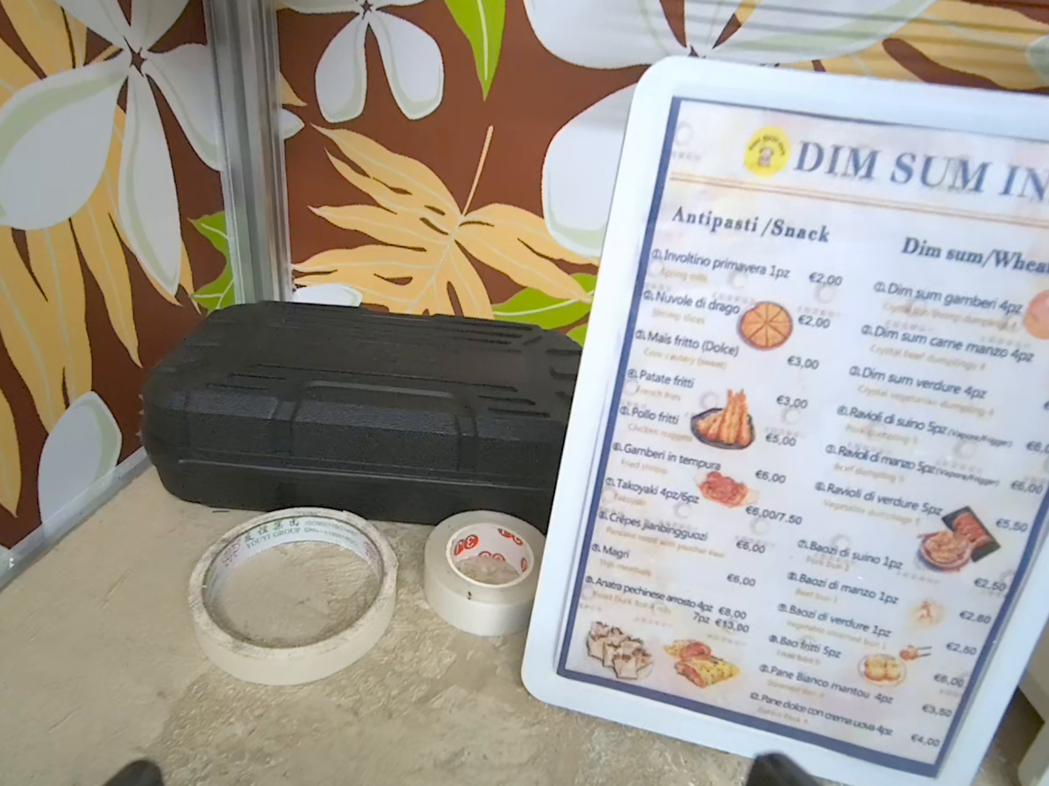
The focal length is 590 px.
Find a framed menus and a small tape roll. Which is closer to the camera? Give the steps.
Framed menus: pixel (903, 272), depth ~ 18.2 cm
Small tape roll: pixel (279, 666), depth ~ 23.8 cm
Compare the depths: 18.2 < 23.8
Answer: framed menus
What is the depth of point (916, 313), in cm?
18.4
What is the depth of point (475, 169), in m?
0.463
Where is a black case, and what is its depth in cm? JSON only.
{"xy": [379, 415], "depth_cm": 29.2}
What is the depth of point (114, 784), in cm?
8.4
